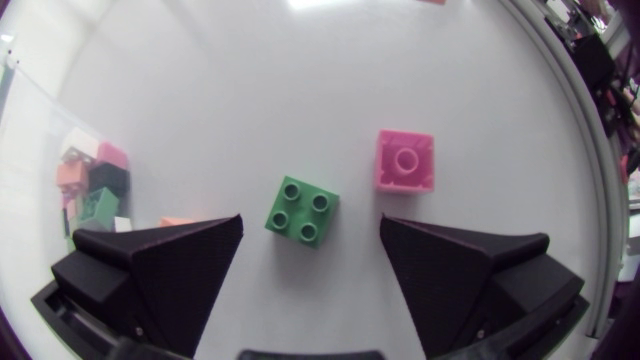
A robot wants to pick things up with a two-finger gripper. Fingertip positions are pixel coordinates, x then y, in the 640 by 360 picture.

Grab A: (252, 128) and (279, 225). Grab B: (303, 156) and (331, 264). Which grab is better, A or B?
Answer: B

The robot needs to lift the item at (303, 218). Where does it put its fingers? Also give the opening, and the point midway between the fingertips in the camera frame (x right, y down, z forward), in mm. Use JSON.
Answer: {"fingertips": [[265, 196], [348, 229]], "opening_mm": 53, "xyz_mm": [-3, 29, 129]}

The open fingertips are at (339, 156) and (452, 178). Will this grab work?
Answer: Yes

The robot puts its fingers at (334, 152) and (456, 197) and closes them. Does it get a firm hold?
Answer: Yes

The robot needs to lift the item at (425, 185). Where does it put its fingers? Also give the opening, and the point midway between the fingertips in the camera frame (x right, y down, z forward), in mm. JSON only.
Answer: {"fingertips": [[354, 163], [440, 172]], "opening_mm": 55, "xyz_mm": [53, 3, 128]}

